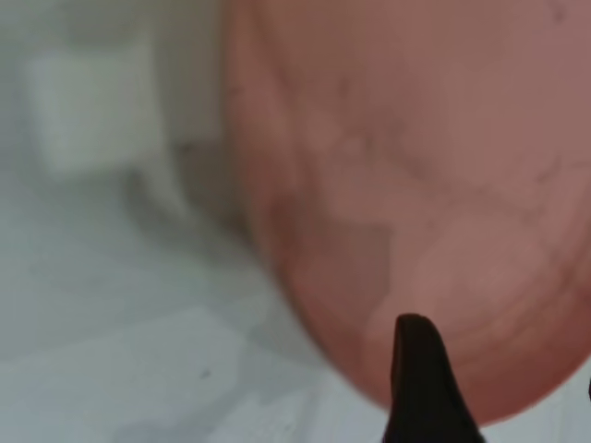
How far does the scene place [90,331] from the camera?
0.12m

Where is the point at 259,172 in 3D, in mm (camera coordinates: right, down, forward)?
(-10, -13, 133)

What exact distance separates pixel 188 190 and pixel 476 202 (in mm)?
99

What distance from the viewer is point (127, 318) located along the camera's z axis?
0.413 feet

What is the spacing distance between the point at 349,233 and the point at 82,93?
2.92 inches

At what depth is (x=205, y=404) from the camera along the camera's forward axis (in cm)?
14.2

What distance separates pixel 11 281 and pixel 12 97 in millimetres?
35

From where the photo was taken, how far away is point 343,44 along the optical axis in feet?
0.46

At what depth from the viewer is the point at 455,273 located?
0.601ft

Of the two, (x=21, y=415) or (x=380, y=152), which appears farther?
(x=380, y=152)

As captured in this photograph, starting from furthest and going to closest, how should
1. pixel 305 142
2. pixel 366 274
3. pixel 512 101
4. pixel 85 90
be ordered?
1. pixel 512 101
2. pixel 366 274
3. pixel 305 142
4. pixel 85 90

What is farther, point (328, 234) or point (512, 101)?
point (512, 101)

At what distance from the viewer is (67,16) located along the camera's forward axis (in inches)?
4.25

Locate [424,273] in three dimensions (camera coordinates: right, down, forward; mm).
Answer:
(38, 14, 174)

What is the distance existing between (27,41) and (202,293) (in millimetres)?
65

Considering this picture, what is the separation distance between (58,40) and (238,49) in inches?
1.41

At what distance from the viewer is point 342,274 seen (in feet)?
0.51

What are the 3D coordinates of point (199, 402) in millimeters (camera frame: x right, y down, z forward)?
(-25, 43, 141)

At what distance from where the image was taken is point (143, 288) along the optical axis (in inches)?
4.98

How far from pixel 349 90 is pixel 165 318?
7.2 centimetres

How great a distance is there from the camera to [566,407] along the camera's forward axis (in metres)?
0.26

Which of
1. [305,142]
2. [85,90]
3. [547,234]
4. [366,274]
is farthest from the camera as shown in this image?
[547,234]

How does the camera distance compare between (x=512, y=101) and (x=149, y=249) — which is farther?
(x=512, y=101)
